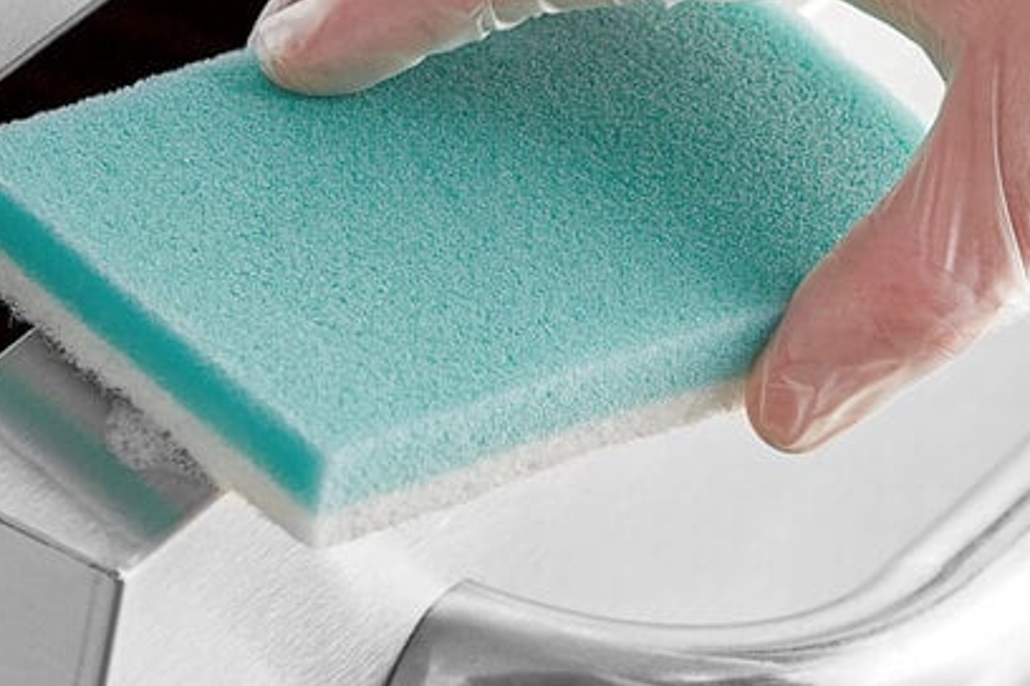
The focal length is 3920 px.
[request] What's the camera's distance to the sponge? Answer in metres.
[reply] Approx. 0.557 metres.
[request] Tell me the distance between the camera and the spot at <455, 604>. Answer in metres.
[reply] Approx. 0.561 metres.
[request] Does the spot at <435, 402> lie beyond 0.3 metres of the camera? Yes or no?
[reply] Yes.
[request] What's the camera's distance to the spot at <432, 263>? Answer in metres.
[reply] Approx. 0.554 metres.
